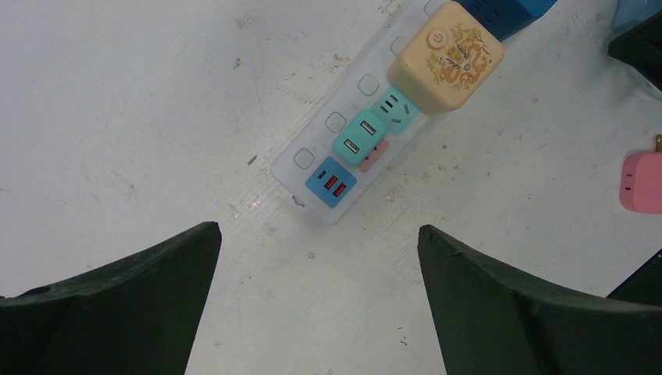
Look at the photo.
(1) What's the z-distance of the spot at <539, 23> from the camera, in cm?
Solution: 30.7
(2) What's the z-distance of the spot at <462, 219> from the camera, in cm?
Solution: 32.9
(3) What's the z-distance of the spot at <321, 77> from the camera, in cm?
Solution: 31.9
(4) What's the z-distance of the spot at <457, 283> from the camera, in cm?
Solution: 10.2
